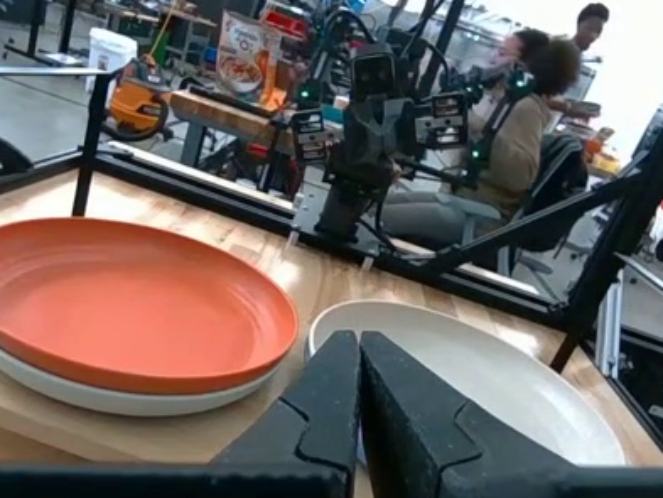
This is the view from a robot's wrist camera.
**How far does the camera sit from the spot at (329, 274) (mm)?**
686 mm.

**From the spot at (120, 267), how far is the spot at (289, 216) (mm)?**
426 mm.

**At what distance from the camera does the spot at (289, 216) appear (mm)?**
801 mm.

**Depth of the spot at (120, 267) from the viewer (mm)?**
389 mm.

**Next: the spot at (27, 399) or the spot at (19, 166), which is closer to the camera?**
The spot at (27, 399).

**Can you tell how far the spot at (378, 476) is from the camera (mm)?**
85 mm.

